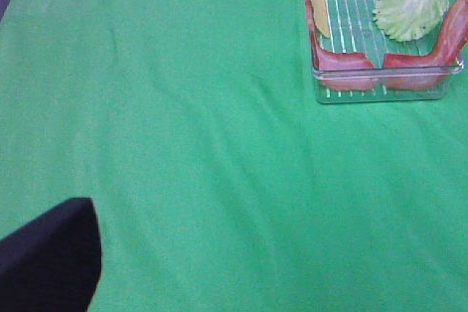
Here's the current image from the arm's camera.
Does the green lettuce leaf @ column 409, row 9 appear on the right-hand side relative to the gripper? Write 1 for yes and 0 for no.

1

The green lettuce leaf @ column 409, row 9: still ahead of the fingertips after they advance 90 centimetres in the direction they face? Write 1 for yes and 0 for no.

0

